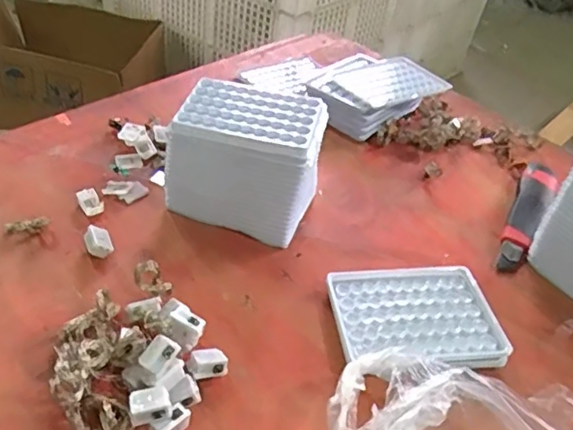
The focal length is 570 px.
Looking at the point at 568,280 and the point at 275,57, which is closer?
the point at 568,280

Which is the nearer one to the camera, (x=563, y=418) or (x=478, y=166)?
(x=563, y=418)

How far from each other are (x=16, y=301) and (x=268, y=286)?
0.693 ft

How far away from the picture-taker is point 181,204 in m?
0.544

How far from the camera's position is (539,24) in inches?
94.24

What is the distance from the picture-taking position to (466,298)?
49.9 cm

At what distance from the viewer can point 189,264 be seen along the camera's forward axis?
0.510m

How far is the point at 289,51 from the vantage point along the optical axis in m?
0.844

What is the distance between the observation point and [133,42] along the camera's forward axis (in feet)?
4.612

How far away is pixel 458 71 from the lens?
1.915m

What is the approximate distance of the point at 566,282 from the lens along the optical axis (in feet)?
1.738

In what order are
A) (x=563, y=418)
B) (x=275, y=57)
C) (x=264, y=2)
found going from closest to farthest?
(x=563, y=418), (x=275, y=57), (x=264, y=2)

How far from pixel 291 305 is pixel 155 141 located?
0.825ft

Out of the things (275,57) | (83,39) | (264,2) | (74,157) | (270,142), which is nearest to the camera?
(270,142)

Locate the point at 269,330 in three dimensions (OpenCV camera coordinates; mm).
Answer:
(-14, 96, 475)

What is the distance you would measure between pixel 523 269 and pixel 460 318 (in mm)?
118

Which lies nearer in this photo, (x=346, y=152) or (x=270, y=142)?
(x=270, y=142)

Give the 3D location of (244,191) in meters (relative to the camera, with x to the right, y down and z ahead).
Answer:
(-0.038, -0.021, 0.518)

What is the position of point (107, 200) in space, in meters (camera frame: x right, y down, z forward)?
(-0.174, -0.014, 0.548)

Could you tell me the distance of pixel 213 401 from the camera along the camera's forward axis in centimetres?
41.4

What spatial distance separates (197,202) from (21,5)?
3.708ft

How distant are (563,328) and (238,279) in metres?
0.275

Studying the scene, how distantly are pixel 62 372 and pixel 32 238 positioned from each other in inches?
7.40
